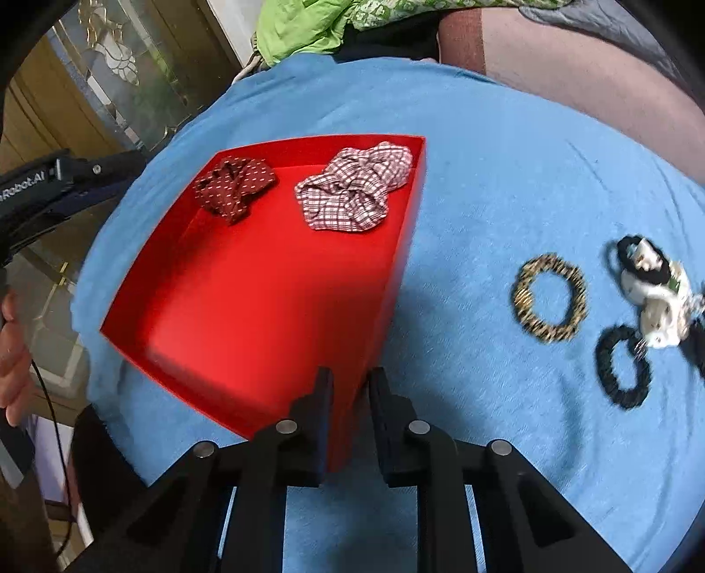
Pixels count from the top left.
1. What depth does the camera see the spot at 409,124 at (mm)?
Approx. 250 millimeters.
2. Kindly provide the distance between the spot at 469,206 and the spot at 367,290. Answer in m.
Approx. 0.105 meters.
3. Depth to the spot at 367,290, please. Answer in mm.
Approx. 163 millimeters.
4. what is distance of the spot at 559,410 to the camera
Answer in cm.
Approx. 10.3 centimeters.
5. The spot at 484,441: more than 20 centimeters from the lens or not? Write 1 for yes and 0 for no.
0
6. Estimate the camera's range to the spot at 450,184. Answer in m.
Approx. 0.195 meters.
